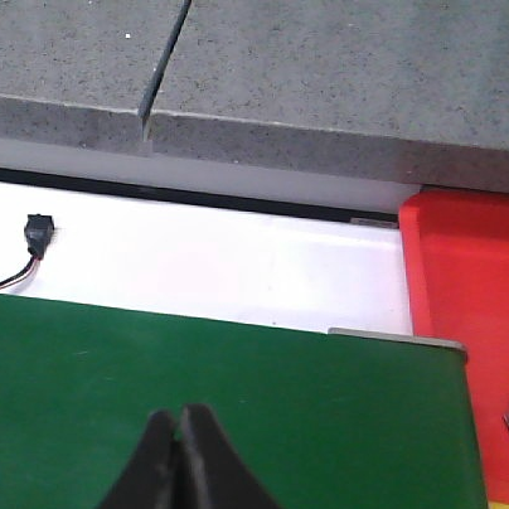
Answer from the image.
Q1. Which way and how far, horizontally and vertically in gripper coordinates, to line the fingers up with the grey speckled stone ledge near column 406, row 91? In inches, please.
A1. right: 6.8 in, up: 1.7 in

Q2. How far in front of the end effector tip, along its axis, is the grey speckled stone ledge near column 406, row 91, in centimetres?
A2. 40.9 cm

